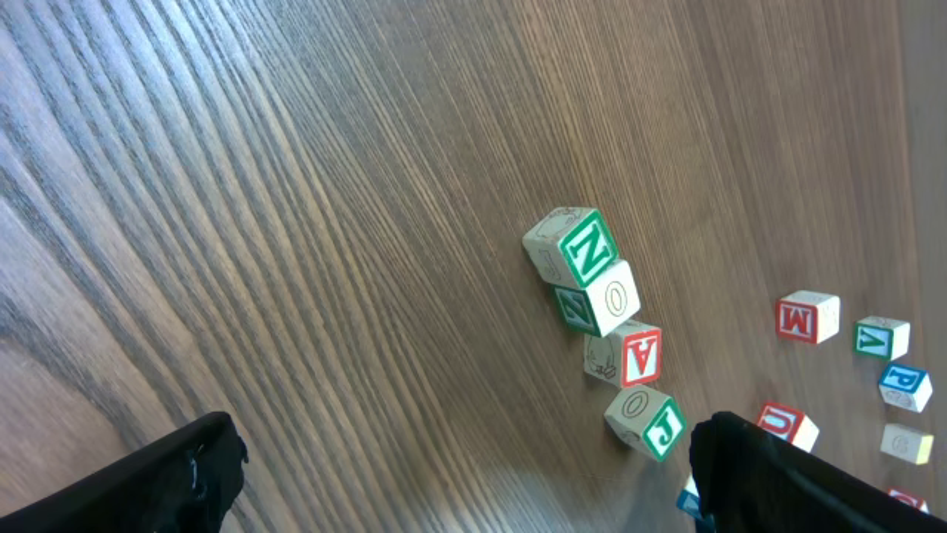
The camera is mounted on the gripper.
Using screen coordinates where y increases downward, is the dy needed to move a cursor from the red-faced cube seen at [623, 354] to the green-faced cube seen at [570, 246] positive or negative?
negative
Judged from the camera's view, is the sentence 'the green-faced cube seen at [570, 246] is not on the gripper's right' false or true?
false
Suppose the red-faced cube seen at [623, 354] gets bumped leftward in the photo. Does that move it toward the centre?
yes
